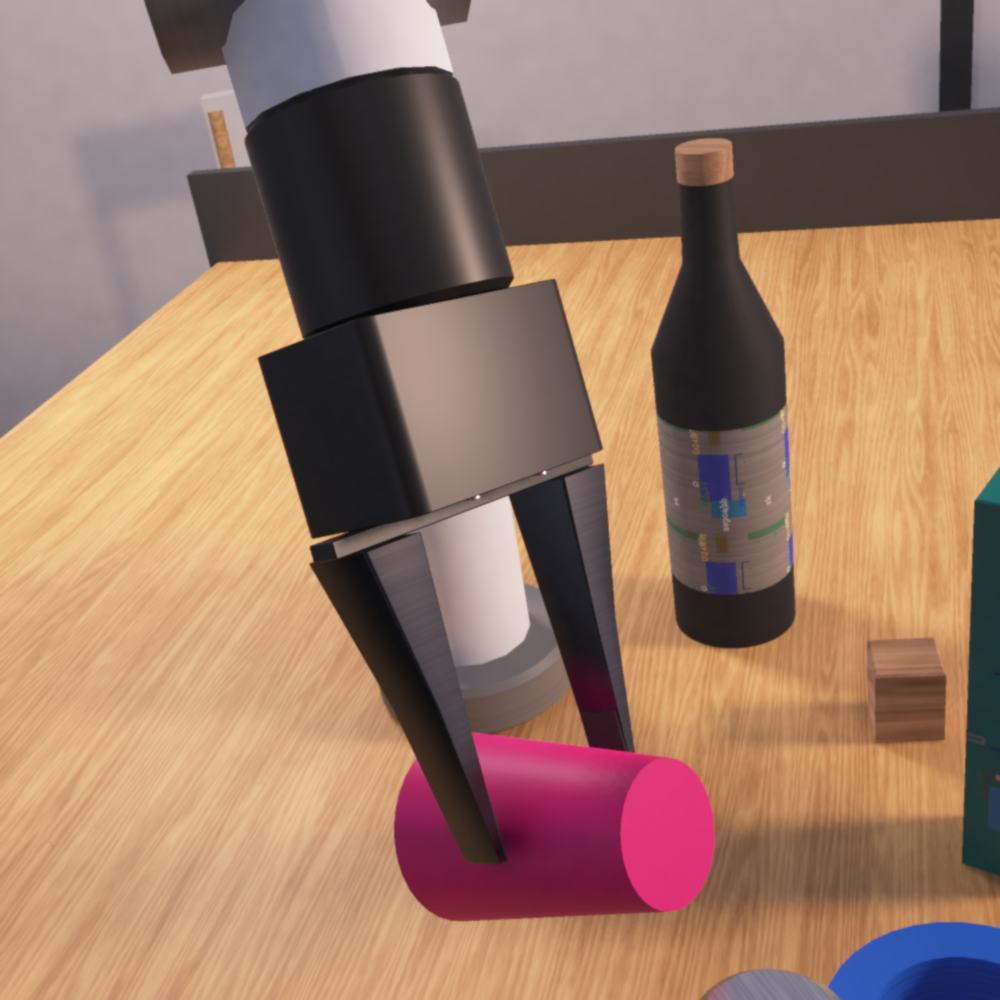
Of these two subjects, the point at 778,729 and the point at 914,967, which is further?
the point at 778,729

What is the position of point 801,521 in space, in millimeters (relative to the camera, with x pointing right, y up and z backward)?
(213, -15, -932)

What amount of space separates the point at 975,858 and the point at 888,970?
0.123m

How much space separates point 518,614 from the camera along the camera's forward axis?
2.566 ft

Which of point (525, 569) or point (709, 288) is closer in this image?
point (709, 288)

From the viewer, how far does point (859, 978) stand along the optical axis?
1.737 ft

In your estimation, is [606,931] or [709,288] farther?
[709,288]

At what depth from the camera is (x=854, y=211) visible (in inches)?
57.03

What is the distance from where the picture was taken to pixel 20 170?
297.3cm

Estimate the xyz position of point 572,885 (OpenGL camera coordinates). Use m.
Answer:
(0.024, -0.125, -0.429)

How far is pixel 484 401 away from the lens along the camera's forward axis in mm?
427

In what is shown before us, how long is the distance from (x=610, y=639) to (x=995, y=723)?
213mm

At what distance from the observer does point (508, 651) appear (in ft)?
2.567

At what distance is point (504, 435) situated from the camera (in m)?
0.431

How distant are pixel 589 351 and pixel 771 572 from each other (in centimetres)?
50.5

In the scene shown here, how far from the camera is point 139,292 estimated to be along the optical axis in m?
3.152

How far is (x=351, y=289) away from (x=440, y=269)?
0.094 ft

